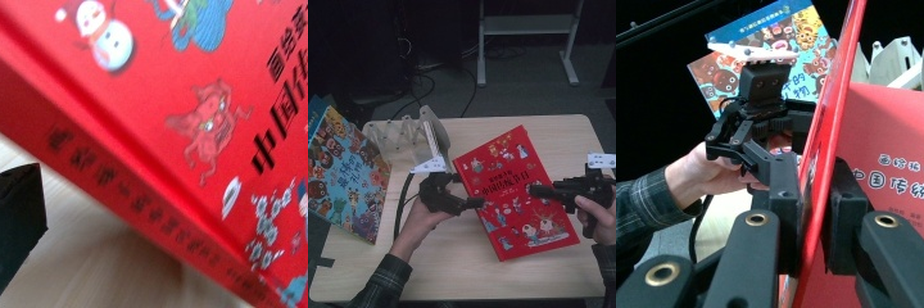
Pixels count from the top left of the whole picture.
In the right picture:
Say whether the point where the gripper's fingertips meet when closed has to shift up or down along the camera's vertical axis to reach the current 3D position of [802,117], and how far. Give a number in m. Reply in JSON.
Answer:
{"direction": "up", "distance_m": 0.046}

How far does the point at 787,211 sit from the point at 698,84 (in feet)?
1.56

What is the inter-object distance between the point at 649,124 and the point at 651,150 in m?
0.12

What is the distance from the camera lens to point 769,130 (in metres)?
0.29

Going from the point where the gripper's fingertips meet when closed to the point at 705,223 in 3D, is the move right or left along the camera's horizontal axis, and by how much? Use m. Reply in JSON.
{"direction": "left", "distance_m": 0.125}

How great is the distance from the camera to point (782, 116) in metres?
0.29

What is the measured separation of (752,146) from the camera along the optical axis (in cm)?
22.3

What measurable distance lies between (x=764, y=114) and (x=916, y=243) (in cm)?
22.7

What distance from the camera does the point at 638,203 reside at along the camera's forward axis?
345 millimetres

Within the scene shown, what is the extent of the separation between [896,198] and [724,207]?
1.237 feet

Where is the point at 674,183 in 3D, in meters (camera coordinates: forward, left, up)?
(0.340, 0.116, -0.037)

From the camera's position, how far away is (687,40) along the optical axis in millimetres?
1079

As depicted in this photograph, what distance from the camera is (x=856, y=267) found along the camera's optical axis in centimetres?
7.6

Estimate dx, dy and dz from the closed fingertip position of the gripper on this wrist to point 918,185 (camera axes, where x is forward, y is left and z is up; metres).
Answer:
(0.064, -0.083, -0.012)

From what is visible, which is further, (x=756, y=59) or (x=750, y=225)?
(x=756, y=59)

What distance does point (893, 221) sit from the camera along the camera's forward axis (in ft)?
0.23

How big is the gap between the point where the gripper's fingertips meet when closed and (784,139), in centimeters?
19.7

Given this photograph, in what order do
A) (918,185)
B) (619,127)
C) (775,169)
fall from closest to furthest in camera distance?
(775,169) → (918,185) → (619,127)

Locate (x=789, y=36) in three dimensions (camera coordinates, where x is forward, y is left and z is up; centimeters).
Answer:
(53.3, -3.8, 22.5)

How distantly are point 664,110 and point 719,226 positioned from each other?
0.86 meters

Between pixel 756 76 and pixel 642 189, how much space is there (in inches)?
7.98

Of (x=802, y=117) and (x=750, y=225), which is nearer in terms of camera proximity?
(x=750, y=225)

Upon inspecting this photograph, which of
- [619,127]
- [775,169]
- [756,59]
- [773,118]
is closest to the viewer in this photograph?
[775,169]

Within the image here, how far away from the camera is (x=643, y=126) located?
1194 millimetres

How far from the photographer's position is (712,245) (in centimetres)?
43.4

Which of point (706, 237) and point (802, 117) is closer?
point (802, 117)

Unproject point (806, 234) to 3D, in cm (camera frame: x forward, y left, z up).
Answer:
(8.0, -1.1, -2.3)
